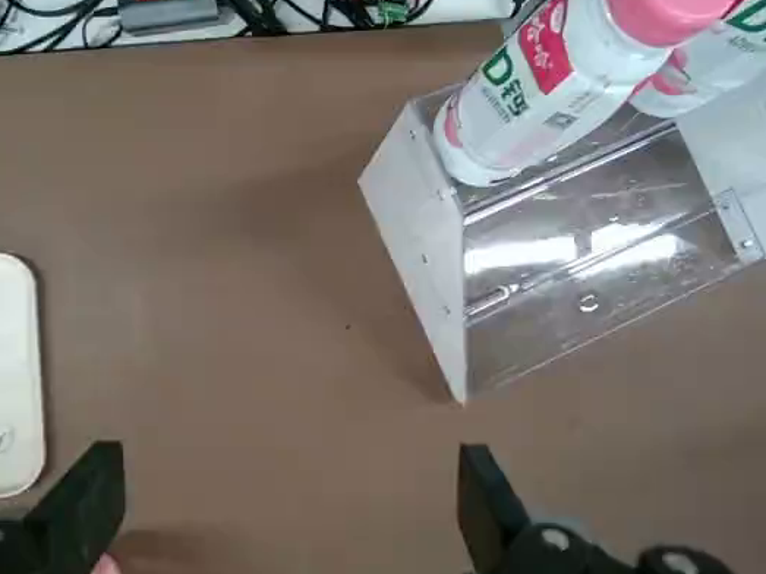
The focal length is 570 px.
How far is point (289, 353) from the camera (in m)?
0.550
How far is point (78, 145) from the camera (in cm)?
54.9
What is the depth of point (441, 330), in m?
0.503
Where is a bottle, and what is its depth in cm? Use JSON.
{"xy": [607, 31], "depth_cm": 20.9}
